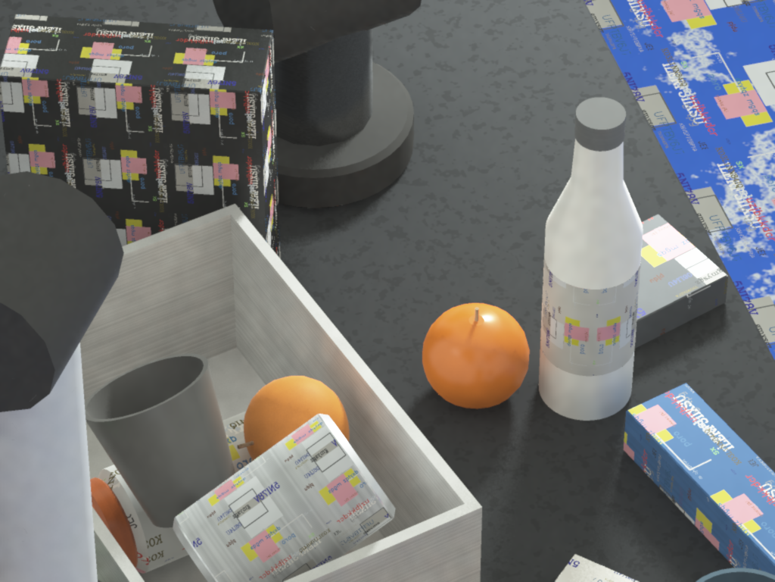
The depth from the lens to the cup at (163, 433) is 1.86 m.
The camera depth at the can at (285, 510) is 1.83 m.
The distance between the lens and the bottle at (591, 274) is 1.99 m.
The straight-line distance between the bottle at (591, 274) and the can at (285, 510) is 0.28 m.
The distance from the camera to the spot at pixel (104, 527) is 1.85 m.
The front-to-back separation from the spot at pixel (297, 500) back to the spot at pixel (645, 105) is 1.86 m.
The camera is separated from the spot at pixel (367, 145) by 2.22 m.
